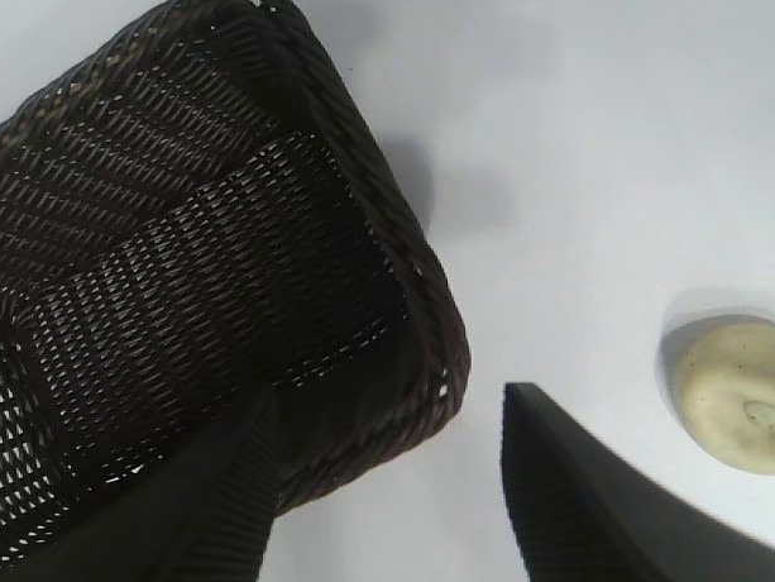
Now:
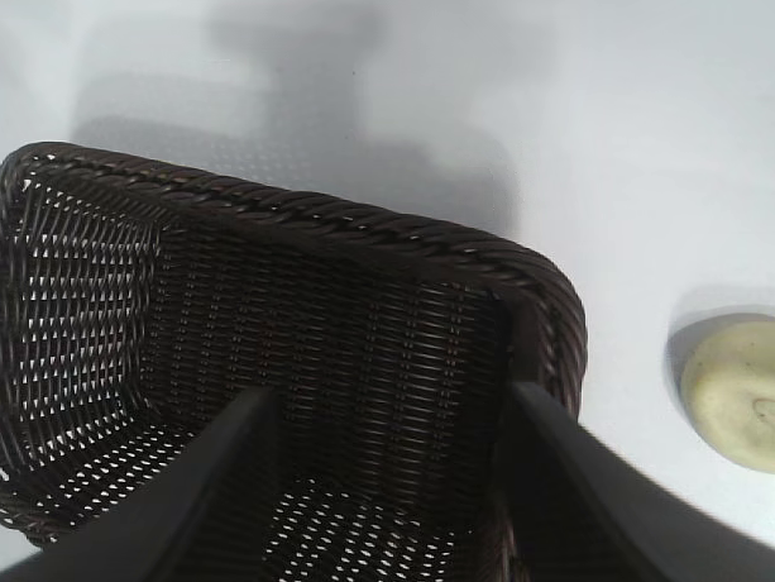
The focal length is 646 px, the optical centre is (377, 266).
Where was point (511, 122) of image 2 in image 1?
[510, 117]
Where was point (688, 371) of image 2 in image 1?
[680, 371]
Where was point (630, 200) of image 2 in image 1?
[627, 199]
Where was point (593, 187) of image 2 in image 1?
[591, 185]
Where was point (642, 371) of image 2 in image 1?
[635, 370]
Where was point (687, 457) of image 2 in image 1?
[676, 456]
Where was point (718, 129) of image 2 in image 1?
[718, 129]
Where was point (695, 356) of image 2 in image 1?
[688, 356]
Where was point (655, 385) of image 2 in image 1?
[647, 384]
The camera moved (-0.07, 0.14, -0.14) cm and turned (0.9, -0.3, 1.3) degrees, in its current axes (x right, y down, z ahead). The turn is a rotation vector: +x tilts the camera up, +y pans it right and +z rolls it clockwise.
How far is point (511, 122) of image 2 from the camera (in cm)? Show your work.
Match in image 1: (510, 117)
Lens distortion: small
Corrected for the turn = (510, 117) rotated by (-0.9, 0.3, -1.3) degrees = (510, 124)
Shift in y = 124 − 122 = 2 px, too small to triangulate
Estimated depth ≈ 32.8 cm
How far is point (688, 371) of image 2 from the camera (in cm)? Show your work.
Match in image 1: (680, 371)
Lens distortion: small
Corrected for the turn = (680, 371) rotated by (-0.9, 0.3, -1.3) degrees = (687, 375)
Shift in y = 375 − 371 = 4 px, too small to triangulate
Estimated depth ≈ 28.7 cm
